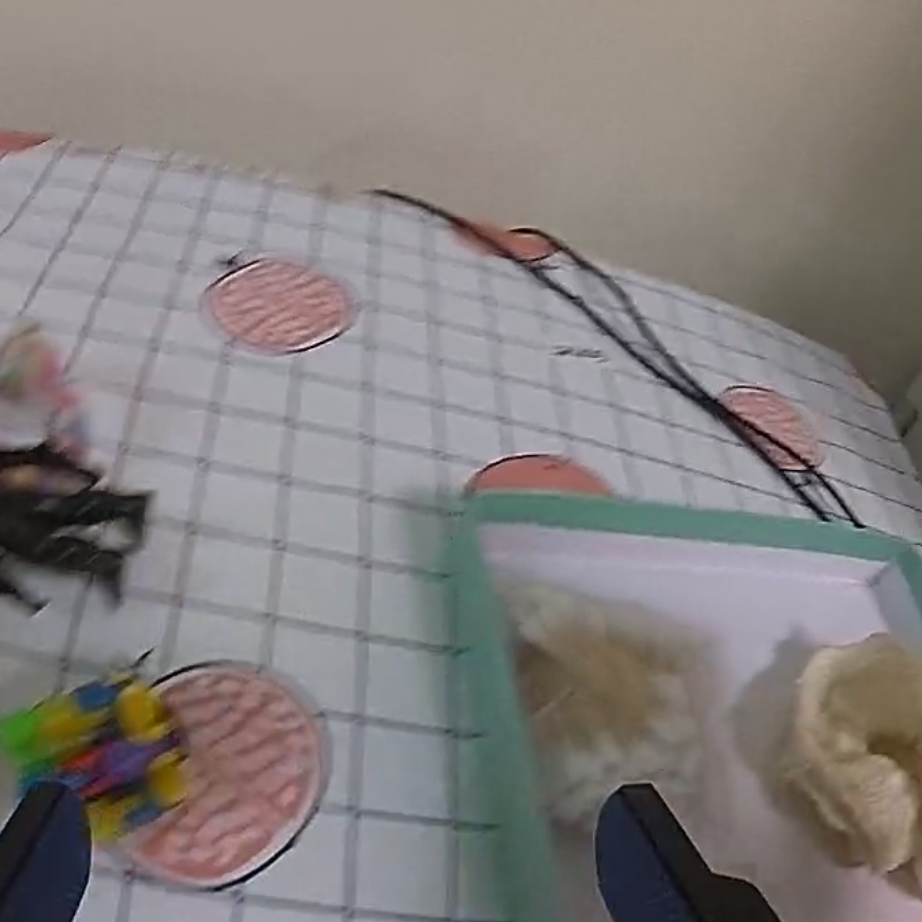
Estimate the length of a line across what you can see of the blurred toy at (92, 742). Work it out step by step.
Real span ≈ 3.8 cm
Opposite edges: (65, 691), (137, 828)
Span in pixels = √((137 - 65)² + (828 - 691)²) = 155 px
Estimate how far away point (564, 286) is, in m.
0.42
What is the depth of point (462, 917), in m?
0.22
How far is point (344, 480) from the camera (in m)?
0.30
